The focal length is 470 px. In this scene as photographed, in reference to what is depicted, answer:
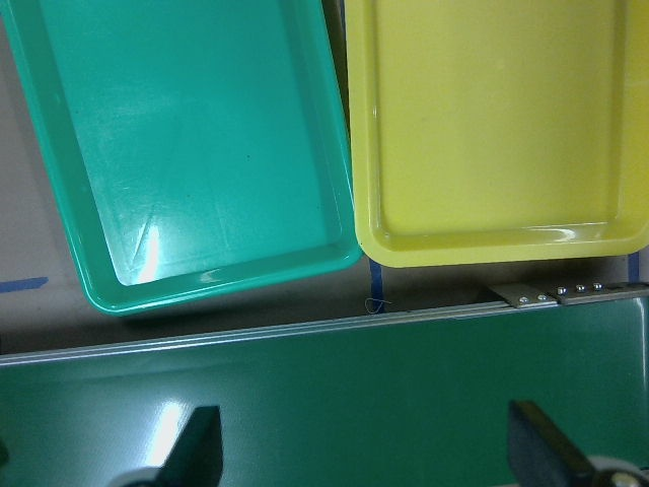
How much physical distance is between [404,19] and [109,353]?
1.187 feet

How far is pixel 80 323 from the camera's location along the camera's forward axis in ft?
1.441

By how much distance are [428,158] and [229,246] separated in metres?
0.192

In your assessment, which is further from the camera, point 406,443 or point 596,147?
point 596,147

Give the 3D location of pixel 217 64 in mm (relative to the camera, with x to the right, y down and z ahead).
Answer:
(-92, -151, 397)

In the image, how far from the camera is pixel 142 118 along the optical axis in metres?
0.405

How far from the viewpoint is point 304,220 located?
42.1cm

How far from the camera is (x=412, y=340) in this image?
14.53 inches

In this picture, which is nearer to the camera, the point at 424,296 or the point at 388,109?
the point at 388,109

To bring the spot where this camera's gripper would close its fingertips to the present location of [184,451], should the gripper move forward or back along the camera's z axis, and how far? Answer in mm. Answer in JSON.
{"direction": "back", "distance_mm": 44}

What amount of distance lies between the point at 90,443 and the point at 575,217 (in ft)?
1.493

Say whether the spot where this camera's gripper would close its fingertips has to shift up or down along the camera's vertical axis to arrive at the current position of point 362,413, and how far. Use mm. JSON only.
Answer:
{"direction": "down", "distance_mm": 78}

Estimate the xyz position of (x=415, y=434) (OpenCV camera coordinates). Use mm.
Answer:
(72, 154, 381)

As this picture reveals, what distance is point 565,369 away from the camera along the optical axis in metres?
0.372

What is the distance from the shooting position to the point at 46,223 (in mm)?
423

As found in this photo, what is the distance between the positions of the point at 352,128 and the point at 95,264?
0.820 feet

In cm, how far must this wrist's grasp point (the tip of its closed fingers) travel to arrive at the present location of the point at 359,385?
22.2

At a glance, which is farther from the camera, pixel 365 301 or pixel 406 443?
pixel 365 301

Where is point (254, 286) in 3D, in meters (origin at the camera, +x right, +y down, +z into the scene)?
(-0.063, 0.037, 0.408)

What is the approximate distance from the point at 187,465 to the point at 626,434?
399 millimetres

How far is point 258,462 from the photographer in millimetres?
384

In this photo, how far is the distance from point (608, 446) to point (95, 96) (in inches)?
20.34

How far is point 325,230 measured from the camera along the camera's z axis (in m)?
0.423

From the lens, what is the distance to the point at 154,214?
41.9 centimetres

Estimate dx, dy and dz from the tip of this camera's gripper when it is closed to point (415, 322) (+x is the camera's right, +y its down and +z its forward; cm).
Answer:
(5.7, 0.4, 20.7)
